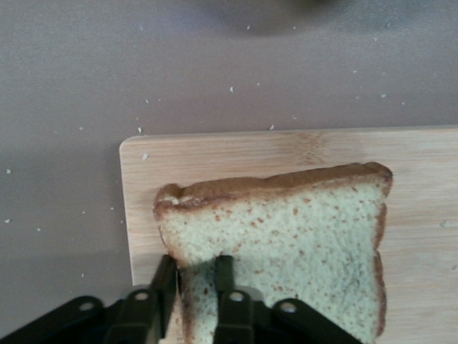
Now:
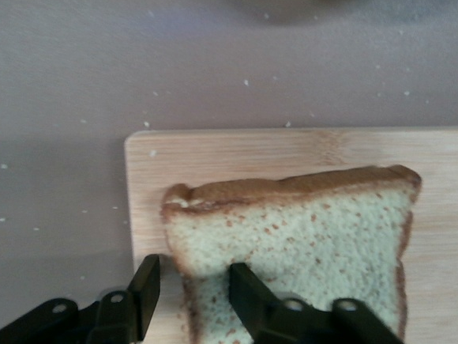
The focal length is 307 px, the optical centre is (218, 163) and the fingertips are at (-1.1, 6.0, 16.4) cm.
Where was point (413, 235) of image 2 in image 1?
[392, 228]
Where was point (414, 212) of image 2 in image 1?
[391, 206]
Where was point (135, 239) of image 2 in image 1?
[130, 237]
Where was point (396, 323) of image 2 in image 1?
[377, 310]
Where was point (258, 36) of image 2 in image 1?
[241, 46]
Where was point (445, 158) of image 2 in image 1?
[421, 156]
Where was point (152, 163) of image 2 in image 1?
[145, 165]
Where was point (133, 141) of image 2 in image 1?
[126, 146]
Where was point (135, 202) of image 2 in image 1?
[130, 202]
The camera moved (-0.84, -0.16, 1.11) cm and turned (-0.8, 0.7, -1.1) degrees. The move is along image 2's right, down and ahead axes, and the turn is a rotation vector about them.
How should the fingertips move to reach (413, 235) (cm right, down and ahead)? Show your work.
In image 1: (392, 228)
Lens distortion: small
Corrected for the turn = (392, 228) rotated by (0.8, -0.7, 1.1) degrees = (385, 226)
Disparity in x = 385 − 413 = -28 px
Pixels from centre = 385 − 218 = 167 px
Depth = (focal length × move right − pixels from centre × move ahead) / disparity = (307 × (-0.84) − 167 × 1.11) / (-28) = (-257.88 − 185.37) / (-28) = -443.25 / (-28) = 15.8 cm
Right of the camera ≈ 10.2 cm
Down from the camera ≈ 3.7 cm
Offset = (right, down, depth) − fingertips = (10.2, 3.7, 15.8) − (-1.1, 6.0, 16.4) = (11.3, -2.3, -0.6) cm
Between the fingers? no
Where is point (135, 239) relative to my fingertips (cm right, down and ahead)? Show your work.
In image 1: (130, 237)
Lens distortion: small
Corrected for the turn = (130, 237) rotated by (0.8, -0.7, 1.1) degrees = (125, 231)
Disparity in x = 125 − 135 = -10 px
Pixels from centre = 125 − 218 = -93 px
Depth = (focal length × move right − pixels from centre × move ahead) / disparity = (307 × (-0.84) − (-93) × 1.11) / (-10) = (-257.88 − (-103.23)) / (-10) = -154.65 / (-10) = 15.5 cm
Right of the camera = (x − centre x) × depth / focal length = (135 − 218) × 15.5 / 307 = -4.2 cm
Down from the camera = (y − centre y) × depth / focal length = (239 − 163) × 15.5 / 307 = 3.8 cm
Offset = (right, down, depth) − fingertips = (-4.2, 3.8, 15.5) − (-1.1, 6.0, 16.4) = (-3.1, -2.2, -0.9) cm
Between the fingers? no
